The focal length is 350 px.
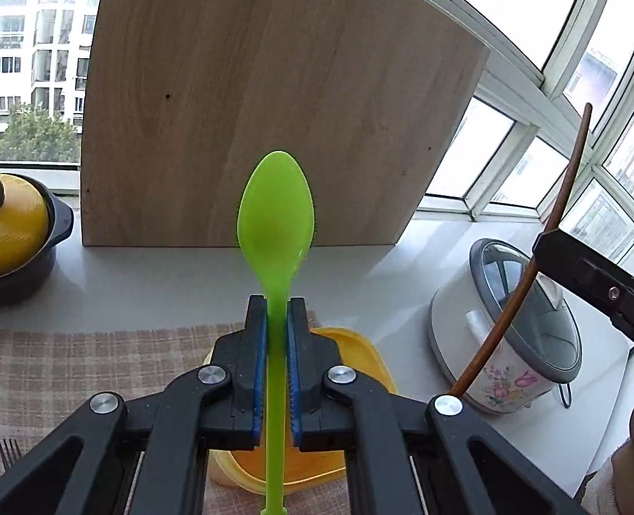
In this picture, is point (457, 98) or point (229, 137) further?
point (457, 98)

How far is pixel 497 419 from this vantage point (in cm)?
47.3

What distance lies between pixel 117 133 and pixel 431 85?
0.433 m

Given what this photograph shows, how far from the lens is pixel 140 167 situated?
13.50 inches

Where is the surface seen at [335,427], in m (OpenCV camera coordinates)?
(0.005, 0.039, 0.072)

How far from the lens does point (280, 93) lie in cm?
36.1

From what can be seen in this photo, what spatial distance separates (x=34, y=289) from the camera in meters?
0.291

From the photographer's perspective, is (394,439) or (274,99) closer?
(394,439)

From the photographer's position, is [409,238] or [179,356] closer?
[179,356]

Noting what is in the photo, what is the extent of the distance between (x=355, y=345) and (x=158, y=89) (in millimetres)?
312

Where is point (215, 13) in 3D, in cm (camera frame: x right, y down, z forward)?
(-9.4, -23.8, 26.5)

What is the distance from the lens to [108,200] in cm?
35.1

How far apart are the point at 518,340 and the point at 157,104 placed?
19.68 inches

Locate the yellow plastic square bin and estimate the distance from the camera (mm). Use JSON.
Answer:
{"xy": [362, 358], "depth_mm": 288}

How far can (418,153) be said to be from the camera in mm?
538

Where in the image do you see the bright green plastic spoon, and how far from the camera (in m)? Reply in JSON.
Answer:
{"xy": [276, 225], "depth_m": 0.109}

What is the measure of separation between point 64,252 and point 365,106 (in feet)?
1.445

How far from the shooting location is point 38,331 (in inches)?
10.82

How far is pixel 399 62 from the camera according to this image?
0.400m
